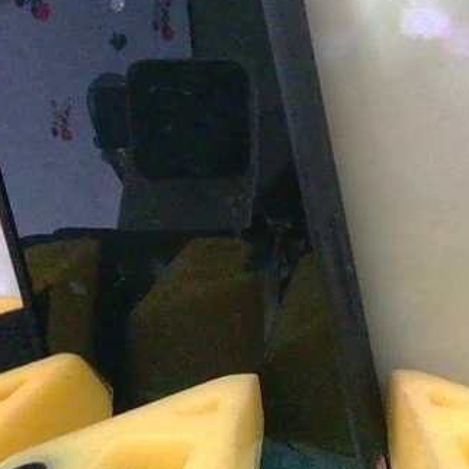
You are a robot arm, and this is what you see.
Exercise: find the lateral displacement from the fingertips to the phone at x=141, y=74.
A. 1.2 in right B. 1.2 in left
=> B. 1.2 in left
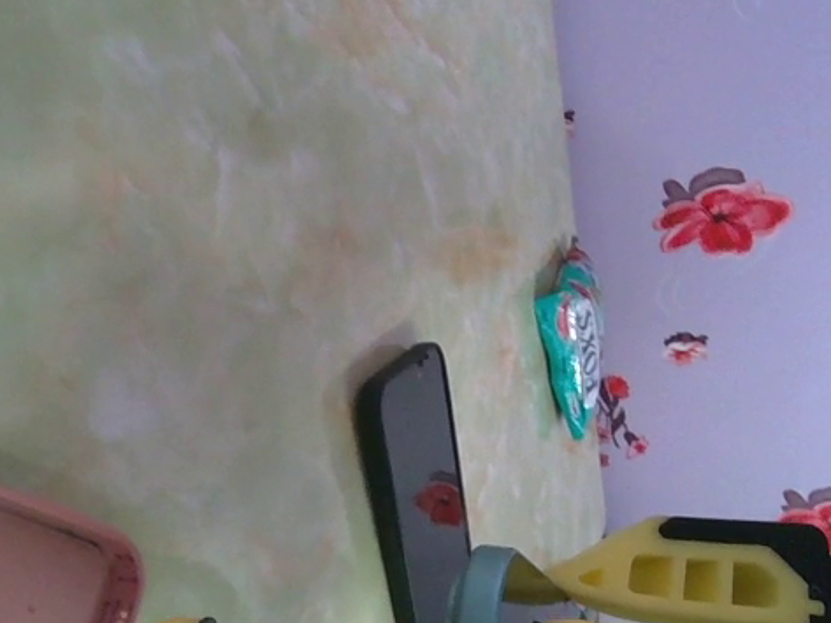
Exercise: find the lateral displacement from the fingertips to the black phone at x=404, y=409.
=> 0.4 in right
